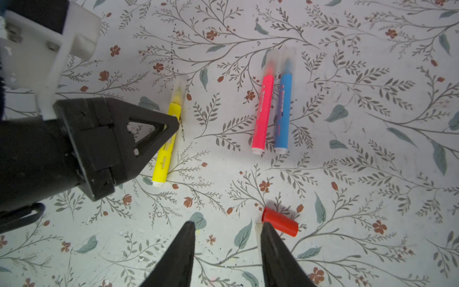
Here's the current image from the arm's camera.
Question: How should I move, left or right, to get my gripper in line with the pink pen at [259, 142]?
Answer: The pink pen at [259, 142]? right.

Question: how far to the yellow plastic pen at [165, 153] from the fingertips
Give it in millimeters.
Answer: Roughly 133 millimeters.

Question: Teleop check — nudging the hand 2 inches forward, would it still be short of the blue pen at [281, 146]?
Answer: Yes

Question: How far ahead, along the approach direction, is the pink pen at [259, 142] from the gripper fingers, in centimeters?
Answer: That'd be 10.9 centimeters.

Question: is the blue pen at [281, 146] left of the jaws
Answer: No

